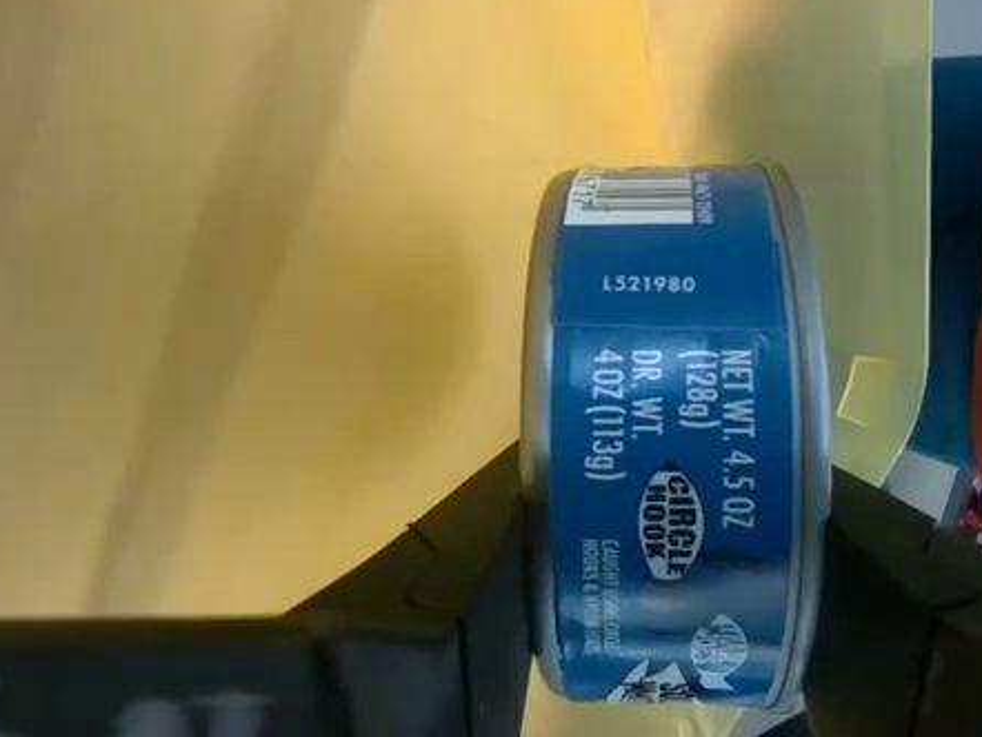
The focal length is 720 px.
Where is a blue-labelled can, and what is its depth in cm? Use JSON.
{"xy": [678, 418], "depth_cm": 7.8}
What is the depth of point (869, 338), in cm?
18.6
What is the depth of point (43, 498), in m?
0.108
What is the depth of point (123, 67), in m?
0.103
